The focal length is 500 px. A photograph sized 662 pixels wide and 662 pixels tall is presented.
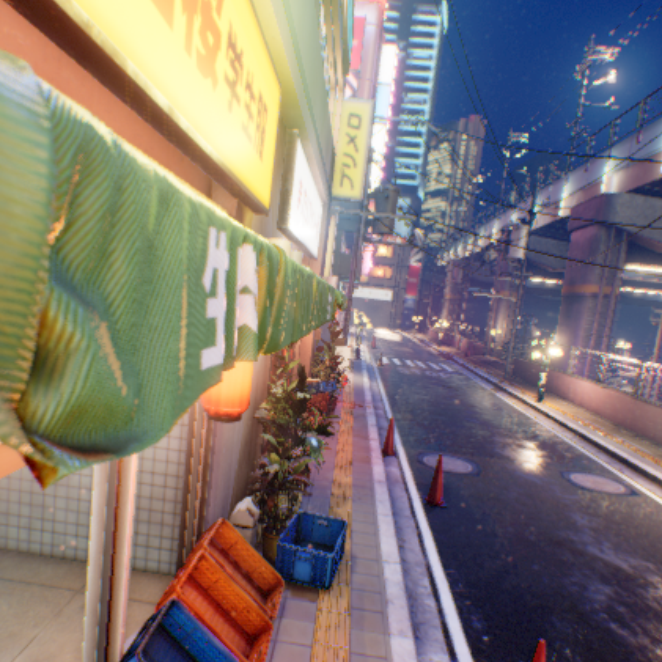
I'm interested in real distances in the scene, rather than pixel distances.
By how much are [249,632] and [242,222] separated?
12.9 feet

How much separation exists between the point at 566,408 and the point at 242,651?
18.1m

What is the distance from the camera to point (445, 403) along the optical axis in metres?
18.5

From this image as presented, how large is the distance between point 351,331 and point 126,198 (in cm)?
5281

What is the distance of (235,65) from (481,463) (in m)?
10.00

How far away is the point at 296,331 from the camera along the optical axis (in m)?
2.10

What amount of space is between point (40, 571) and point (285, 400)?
4.05 metres

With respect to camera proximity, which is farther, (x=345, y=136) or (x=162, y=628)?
(x=345, y=136)

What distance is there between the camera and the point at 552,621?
5.57 metres

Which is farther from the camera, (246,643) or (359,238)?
(359,238)

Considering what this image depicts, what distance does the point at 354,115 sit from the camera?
1351 centimetres

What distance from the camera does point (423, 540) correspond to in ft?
23.6

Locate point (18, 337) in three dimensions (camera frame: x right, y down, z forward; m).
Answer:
(-0.22, 0.00, 0.34)

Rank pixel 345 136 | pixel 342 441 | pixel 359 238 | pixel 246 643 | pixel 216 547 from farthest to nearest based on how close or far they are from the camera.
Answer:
pixel 359 238
pixel 345 136
pixel 342 441
pixel 216 547
pixel 246 643

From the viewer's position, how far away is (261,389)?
7.60 meters

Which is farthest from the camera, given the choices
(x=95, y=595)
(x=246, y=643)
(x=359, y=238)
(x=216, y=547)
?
(x=359, y=238)

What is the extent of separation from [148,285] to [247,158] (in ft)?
13.8

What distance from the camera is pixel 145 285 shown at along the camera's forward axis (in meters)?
0.56

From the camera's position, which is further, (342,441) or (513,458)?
(513,458)

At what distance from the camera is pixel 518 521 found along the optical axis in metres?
8.32

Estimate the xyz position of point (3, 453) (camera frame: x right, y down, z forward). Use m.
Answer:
(-1.32, 0.49, 1.95)

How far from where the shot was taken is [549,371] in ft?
75.8

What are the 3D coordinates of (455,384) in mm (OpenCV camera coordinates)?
(5766, 2557, 23708)
